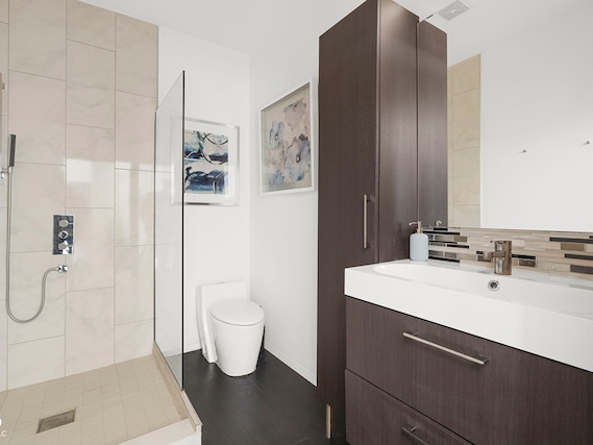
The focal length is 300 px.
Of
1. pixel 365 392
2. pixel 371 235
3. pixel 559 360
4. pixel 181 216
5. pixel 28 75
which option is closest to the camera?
pixel 559 360

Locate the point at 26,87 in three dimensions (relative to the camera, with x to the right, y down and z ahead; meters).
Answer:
(-1.75, -0.88, 1.94)

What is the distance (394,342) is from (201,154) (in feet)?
6.98

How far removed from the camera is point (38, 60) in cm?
197

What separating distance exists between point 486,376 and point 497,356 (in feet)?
0.22

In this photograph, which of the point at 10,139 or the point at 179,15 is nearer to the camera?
the point at 10,139

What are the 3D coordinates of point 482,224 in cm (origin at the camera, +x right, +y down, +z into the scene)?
(81, 1, 135)

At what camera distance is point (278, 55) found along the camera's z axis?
8.04ft

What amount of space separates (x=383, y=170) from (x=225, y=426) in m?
1.57

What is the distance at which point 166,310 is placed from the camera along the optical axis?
80.7 inches

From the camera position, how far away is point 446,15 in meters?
1.46

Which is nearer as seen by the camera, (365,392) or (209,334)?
(365,392)

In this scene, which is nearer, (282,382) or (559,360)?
(559,360)

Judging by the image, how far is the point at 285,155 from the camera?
7.52ft

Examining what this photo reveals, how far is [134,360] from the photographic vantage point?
7.56 feet

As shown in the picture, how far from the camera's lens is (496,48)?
51.1 inches

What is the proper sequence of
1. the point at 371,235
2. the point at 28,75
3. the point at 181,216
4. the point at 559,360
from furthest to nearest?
the point at 28,75 > the point at 181,216 > the point at 371,235 > the point at 559,360

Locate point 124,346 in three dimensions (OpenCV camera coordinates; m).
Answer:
(-1.30, 0.94, 2.27)

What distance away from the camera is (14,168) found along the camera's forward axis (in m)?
1.90

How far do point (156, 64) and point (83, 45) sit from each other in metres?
0.48

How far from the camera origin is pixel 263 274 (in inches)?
103

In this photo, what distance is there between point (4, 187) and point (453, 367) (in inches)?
101

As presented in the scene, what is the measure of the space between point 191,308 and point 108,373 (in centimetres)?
70
